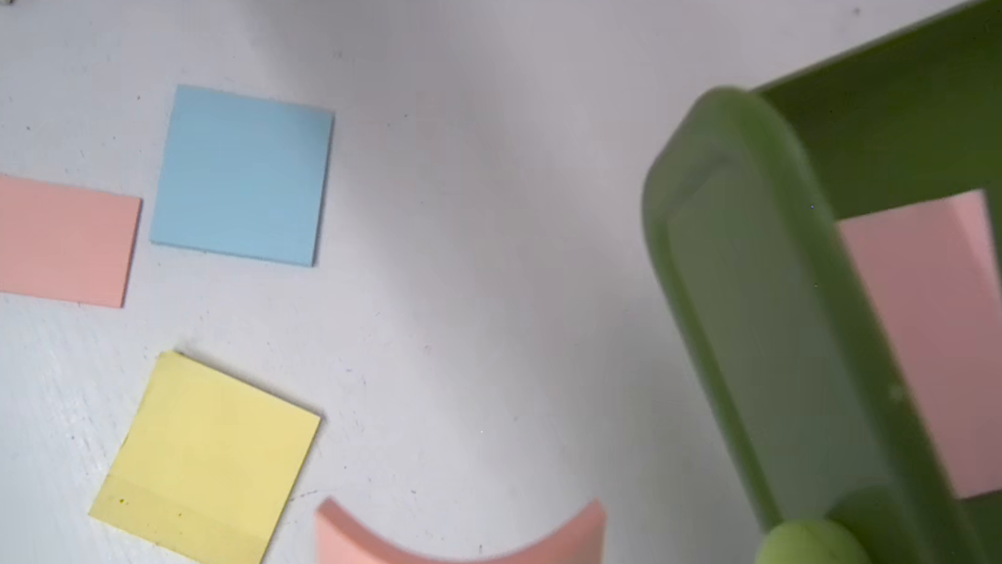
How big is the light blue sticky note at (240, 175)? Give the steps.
Physical size ≈ 7.7 cm
Edges: (163, 163), (322, 188)
Size in pixels = sqrt((322 - 163)^2 + (188 - 163)^2) = 161 px
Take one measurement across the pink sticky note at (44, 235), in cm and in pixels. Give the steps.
Physical size ≈ 5.1 cm
Edges: (34, 295), (53, 184)
Size in pixels = sqrt((53 - 34)^2 + (295 - 184)^2) = 113 px
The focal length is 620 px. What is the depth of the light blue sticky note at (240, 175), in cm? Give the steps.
Depth = focal length * physical size / size in pixels = 620 * 7.7 / 161 = 29.7 cm
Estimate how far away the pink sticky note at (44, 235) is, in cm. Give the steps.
Depth = focal length * physical size / size in pixels = 620 * 5.1 / 113 = 28.0 cm
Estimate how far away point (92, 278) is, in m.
0.29
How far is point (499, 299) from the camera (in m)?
0.32
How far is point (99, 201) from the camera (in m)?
0.30
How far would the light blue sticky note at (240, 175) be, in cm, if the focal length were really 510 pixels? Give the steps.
Depth = focal length * physical size / size in pixels = 510 * 7.7 / 161 = 24.4 cm
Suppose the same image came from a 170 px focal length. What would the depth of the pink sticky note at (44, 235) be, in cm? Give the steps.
Depth = focal length * physical size / size in pixels = 170 * 5.1 / 113 = 7.7 cm
